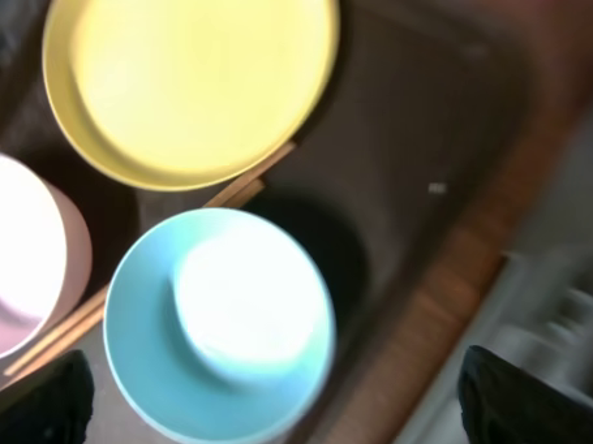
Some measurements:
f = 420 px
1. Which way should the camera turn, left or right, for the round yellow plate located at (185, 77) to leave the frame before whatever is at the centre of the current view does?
right
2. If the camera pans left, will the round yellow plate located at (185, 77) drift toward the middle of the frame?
yes
